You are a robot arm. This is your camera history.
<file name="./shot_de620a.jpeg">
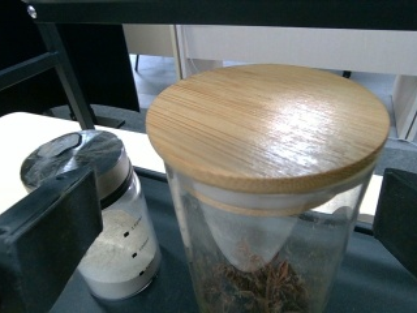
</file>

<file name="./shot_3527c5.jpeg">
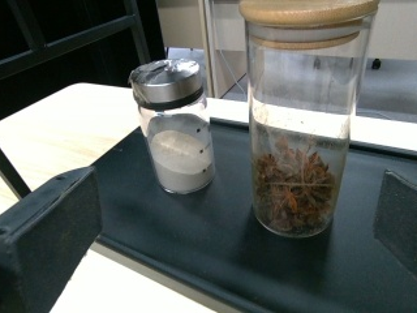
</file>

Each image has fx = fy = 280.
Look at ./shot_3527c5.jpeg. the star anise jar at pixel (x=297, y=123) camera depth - 156 mm
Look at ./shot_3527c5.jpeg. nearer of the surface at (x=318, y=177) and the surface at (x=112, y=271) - The surface at (x=318, y=177)
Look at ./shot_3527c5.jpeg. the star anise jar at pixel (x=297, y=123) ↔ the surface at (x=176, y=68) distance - 110 mm
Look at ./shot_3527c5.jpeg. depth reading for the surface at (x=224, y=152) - 308 mm
